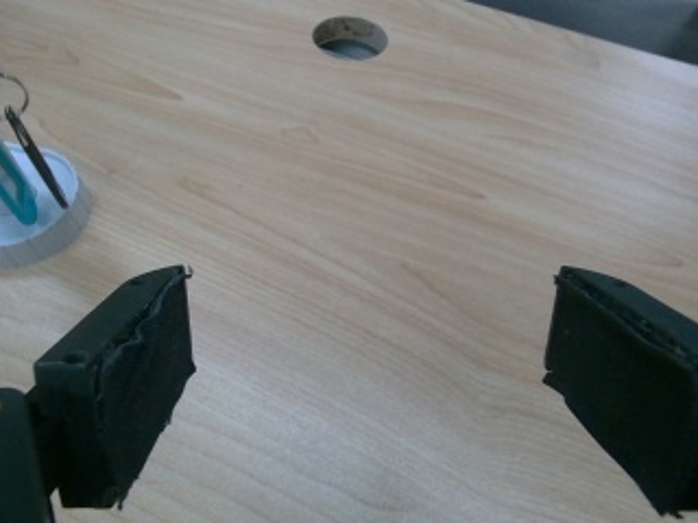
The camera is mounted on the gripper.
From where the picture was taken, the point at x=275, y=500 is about 16cm away.
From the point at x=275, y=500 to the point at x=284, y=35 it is 27cm.
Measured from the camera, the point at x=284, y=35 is 31cm away.
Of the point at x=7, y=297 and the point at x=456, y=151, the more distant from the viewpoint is the point at x=456, y=151.
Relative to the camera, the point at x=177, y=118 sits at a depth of 26cm.
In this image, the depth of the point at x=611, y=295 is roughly 8cm.
